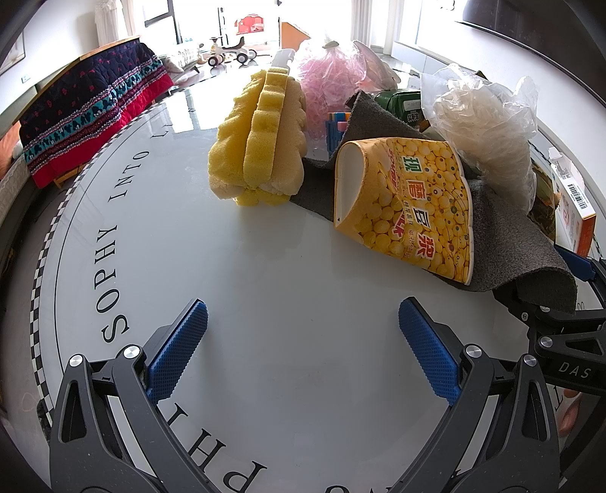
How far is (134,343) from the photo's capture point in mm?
98

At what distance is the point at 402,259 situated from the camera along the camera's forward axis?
11.7cm

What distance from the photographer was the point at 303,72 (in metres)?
0.173

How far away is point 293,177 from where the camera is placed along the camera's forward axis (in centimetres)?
12.6

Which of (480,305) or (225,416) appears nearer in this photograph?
(225,416)

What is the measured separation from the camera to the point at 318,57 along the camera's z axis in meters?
0.162

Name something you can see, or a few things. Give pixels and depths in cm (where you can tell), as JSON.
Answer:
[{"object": "grey cloth", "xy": [511, 235]}, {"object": "crushed yellow soy-milk cup", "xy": [405, 209], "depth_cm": 11.2}, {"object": "quilt-draped seat", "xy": [87, 113]}, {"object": "yellow sponge", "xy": [261, 140], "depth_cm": 11.2}, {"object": "white lettered table", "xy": [264, 258], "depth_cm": 13.0}]

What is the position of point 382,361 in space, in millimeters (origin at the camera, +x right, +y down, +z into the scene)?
(38, 55, 98)

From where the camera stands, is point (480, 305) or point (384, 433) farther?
point (480, 305)

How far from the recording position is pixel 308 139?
19.3 centimetres

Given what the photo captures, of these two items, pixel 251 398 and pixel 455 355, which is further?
pixel 251 398

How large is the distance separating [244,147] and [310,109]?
0.310 ft

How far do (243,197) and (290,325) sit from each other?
0.084 m

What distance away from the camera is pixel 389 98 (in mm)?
170

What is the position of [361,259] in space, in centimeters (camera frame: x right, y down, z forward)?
(3.3, 0.7, 12.9)

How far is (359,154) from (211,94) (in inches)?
12.66

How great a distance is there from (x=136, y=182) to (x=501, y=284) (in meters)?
0.300

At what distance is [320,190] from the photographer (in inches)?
6.05
